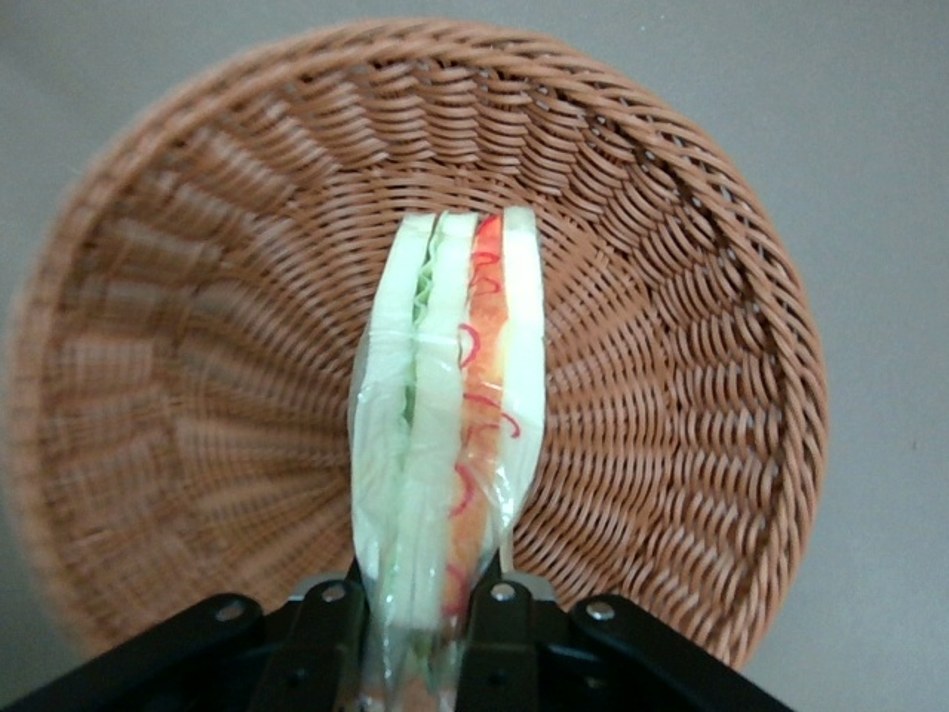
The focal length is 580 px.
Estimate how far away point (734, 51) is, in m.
0.24
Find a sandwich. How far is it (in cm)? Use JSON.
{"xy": [452, 429], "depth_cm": 15.0}
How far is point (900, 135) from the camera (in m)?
0.25
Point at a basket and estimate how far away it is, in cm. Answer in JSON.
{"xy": [194, 373], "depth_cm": 24.2}
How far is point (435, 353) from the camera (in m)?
0.16
